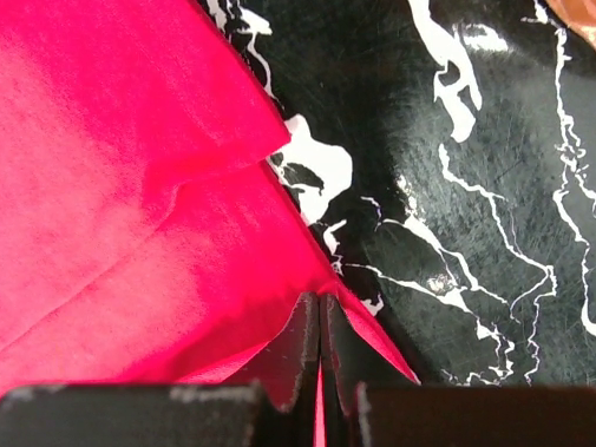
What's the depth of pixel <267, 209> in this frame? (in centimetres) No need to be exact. 16 centimetres.
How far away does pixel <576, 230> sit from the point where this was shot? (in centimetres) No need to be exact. 16 centimetres.
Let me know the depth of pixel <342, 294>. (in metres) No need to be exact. 0.17 metres.
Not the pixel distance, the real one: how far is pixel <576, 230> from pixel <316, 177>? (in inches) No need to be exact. 4 inches.
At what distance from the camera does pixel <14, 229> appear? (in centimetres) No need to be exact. 17 centimetres.
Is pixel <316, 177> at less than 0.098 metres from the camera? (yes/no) No.
